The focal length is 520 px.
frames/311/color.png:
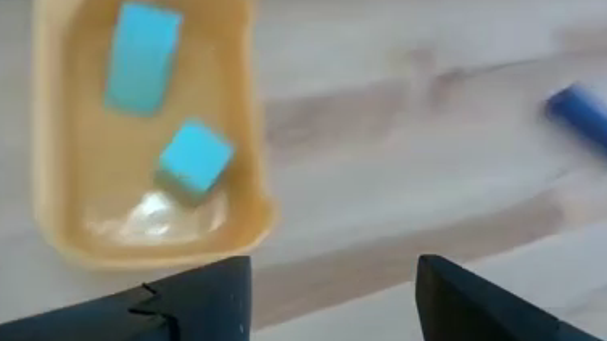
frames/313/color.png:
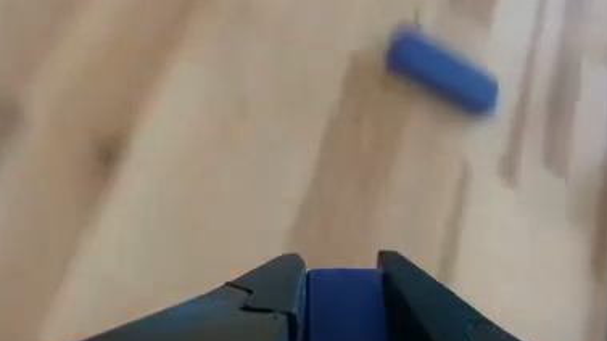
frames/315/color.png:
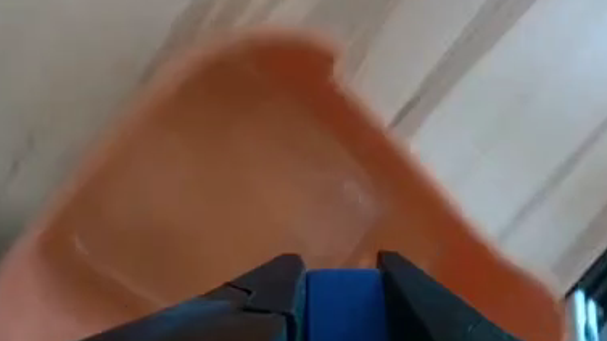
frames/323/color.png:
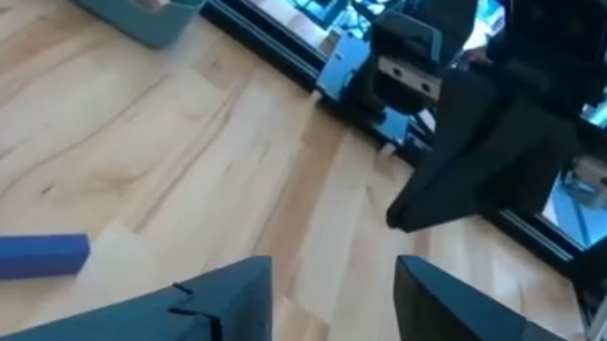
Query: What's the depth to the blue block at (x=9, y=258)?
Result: 26.9 cm
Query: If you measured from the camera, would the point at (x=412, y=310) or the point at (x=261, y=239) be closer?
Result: the point at (x=412, y=310)
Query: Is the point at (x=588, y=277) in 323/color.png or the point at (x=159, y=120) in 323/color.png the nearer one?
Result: the point at (x=159, y=120) in 323/color.png
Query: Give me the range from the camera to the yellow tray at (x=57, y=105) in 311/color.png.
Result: 25.1 cm
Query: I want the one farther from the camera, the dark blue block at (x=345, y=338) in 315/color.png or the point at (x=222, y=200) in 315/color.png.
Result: the point at (x=222, y=200) in 315/color.png
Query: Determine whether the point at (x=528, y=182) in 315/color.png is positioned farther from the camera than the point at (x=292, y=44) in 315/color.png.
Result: yes
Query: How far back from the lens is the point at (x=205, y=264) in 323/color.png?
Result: 36.6 cm
